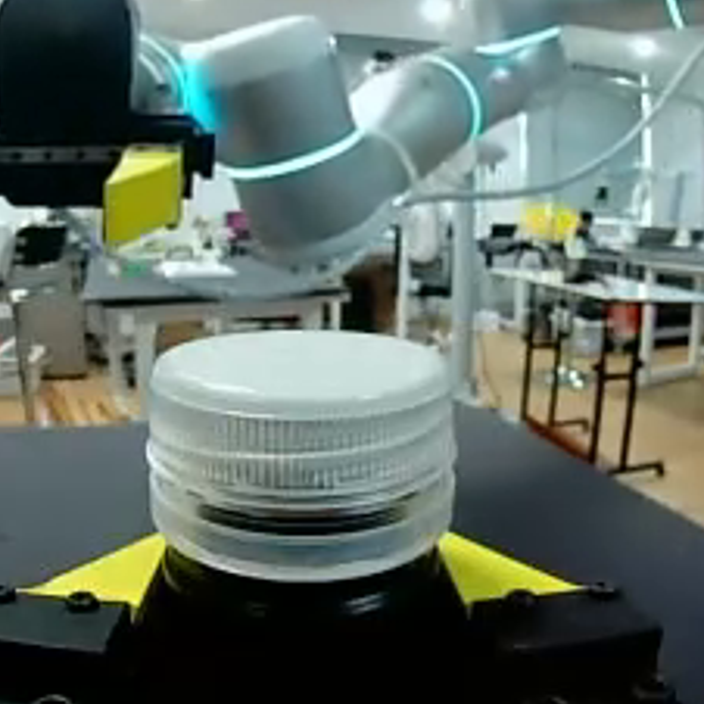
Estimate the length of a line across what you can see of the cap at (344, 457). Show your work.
True span ~ 4.3 cm
Endpoints: (147, 457), (456, 457)
Span in pixels = 456 - 147 = 309 px
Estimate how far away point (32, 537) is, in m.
0.43
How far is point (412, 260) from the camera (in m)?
3.81
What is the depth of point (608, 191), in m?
4.47
